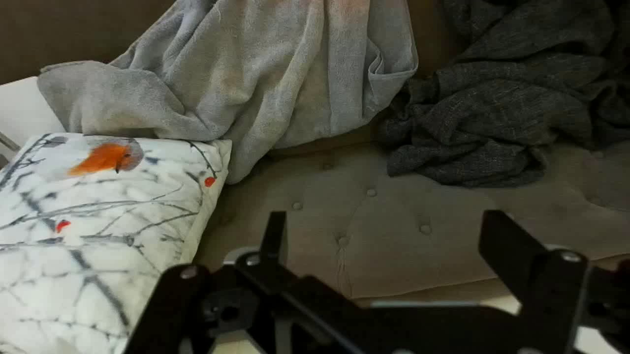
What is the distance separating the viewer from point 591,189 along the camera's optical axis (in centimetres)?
65.5

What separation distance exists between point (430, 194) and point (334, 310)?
2.141 feet

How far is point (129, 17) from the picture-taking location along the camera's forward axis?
2.162 feet

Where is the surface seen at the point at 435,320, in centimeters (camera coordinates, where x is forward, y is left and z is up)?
(9.2, -3.0, -3.6)

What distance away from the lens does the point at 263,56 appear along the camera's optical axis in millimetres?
636

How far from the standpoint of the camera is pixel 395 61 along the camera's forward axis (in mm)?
670

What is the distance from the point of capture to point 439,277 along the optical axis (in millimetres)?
617

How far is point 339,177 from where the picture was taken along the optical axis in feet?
2.52

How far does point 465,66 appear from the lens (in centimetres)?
65.1

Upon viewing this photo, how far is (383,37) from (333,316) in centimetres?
64.7

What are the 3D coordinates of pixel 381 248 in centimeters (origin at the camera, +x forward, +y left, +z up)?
(64.1, -11.3, -12.4)

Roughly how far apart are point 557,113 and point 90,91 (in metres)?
0.83

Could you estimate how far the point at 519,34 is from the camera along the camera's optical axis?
24.12 inches

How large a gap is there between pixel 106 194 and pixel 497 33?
69.5 centimetres

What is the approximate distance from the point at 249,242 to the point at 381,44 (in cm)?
44.1

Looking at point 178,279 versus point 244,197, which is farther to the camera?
point 244,197

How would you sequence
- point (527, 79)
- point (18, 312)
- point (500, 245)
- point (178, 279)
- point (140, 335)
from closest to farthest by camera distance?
1. point (140, 335)
2. point (178, 279)
3. point (500, 245)
4. point (18, 312)
5. point (527, 79)

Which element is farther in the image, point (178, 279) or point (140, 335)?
point (178, 279)

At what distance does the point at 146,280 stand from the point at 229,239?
0.21m

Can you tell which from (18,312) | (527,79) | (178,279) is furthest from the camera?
(527,79)

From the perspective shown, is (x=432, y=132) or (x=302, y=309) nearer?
(x=302, y=309)

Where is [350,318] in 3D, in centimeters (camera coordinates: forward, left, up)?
(8.3, -0.8, -3.2)

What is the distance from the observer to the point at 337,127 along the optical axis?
2.437 ft
